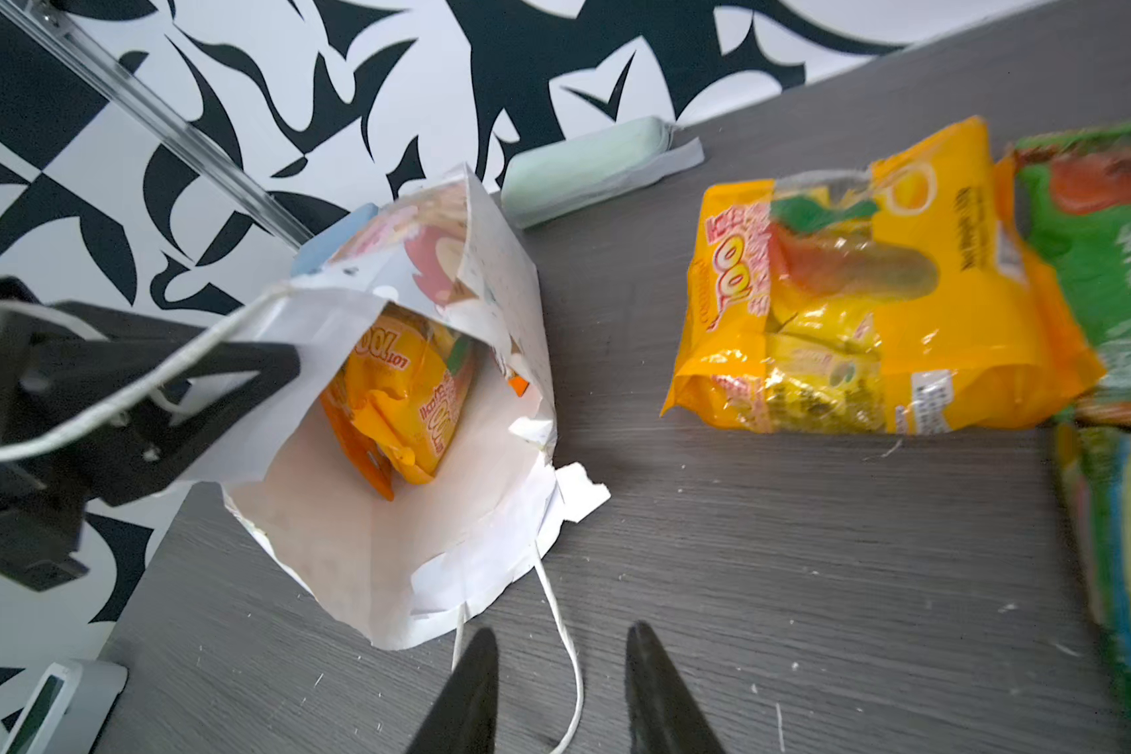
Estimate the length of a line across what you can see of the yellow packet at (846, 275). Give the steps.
True size ≈ 13.9 cm
Edges: (820, 173), (888, 431)
Apparent size = √((888 - 820)² + (431 - 173)²) = 267 px
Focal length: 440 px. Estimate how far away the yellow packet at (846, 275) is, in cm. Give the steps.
Depth = focal length · true size / apparent size = 440 · 13.9 / 267 = 22.9 cm
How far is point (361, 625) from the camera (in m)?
0.288
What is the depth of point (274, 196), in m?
0.730
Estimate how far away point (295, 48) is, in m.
0.509
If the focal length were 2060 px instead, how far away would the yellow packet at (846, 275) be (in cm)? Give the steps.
Depth = focal length · true size / apparent size = 2060 · 13.9 / 267 = 107.2 cm
